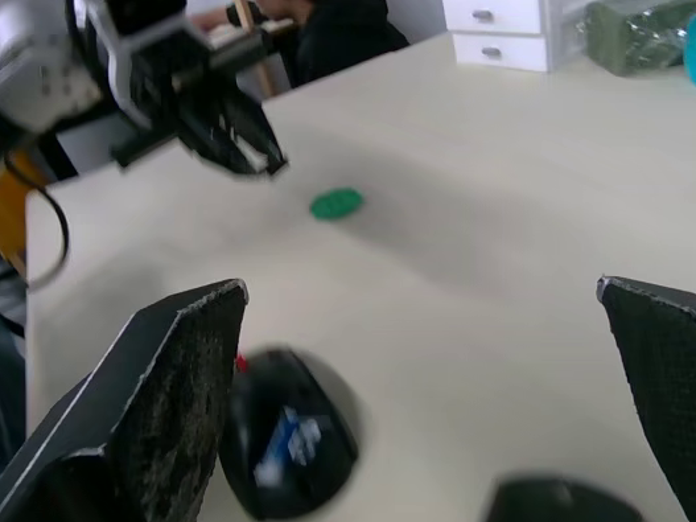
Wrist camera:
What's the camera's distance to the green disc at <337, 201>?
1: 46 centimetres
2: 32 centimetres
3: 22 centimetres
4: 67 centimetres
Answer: 1
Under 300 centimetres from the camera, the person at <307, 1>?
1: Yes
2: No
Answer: 1
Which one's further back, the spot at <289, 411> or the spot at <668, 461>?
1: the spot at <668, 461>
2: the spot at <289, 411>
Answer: 2
